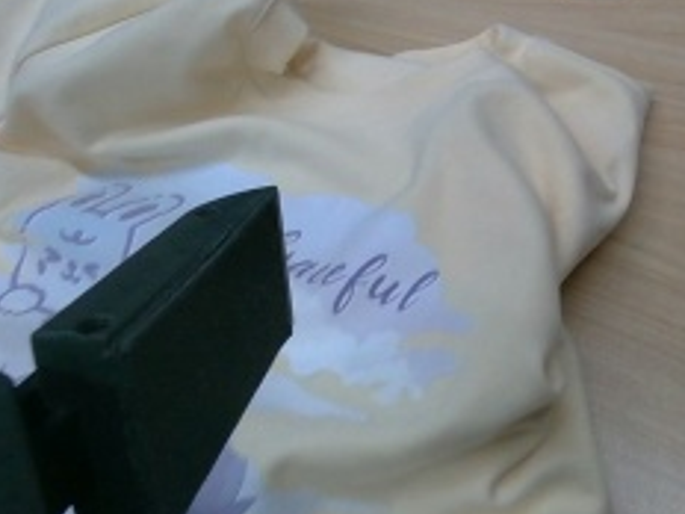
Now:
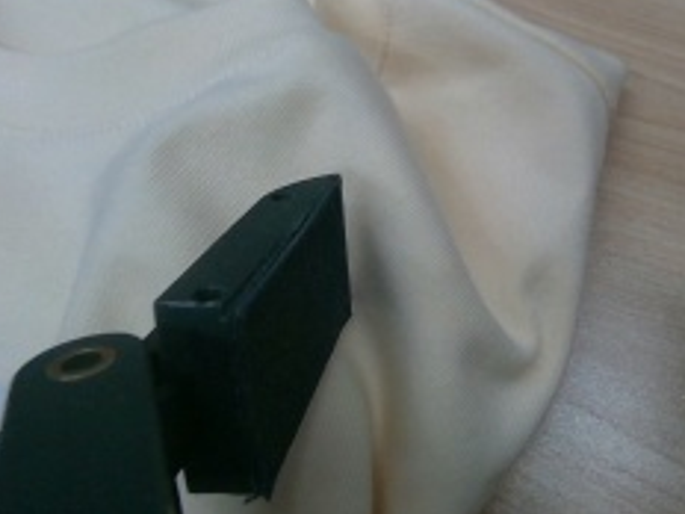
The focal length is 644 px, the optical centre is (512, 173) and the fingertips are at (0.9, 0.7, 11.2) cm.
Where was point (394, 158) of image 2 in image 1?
[547, 116]
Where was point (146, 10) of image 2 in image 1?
[409, 69]
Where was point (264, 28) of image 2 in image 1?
[475, 67]
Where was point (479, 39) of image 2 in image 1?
[577, 72]
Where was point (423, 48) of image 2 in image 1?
[550, 80]
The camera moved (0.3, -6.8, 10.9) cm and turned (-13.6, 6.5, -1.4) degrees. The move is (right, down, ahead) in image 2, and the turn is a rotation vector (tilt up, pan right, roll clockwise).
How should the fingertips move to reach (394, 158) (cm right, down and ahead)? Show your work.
Match in image 1: (547, 116)
Lens distortion: small
With the camera's turn undone = (547, 116) rotated by (13.6, -6.5, 1.4) degrees = (477, -45)
Parallax in y = -45 - 158 = -203 px
Pixels from centre = -45 - 173 = -218 px
Depth = (focal length * move down - pixels from centre * move ahead) / parallax = (644 * (-6.8) - (-218) * 10.9) / (-203) = (-4379.2 - (-2376.2)) / (-203) = -2003 / (-203) = 9.9 cm
Right of the camera = (x - centre x) * depth / focal length = (394 - 512) * 9.9 / 644 = -1.8 cm
Down from the camera = (y - centre y) * depth / focal length = (158 - 173) * 9.9 / 644 = -0.2 cm
From the fingertips = (right, down, depth) - fingertips = (-1.8, -0.2, 9.9) - (0.9, 0.7, 11.2) = (-2.7, -0.9, -1.3) cm
Between the fingers? maybe
